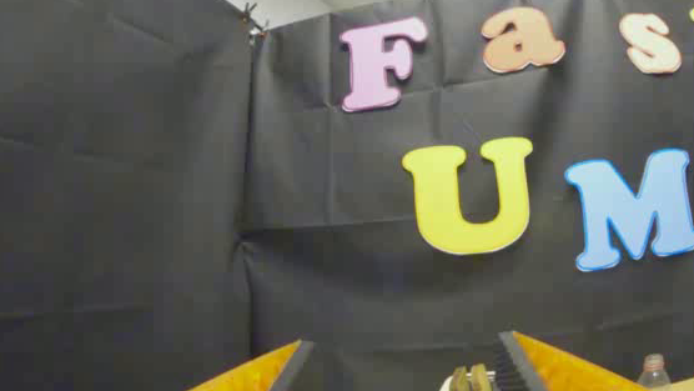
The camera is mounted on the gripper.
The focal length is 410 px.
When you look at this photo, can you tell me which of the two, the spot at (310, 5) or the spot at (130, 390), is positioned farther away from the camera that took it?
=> Looks like the spot at (310, 5).
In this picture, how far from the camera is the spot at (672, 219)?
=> Looks like 0.77 m.
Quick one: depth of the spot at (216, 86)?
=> It's about 1.26 m away.
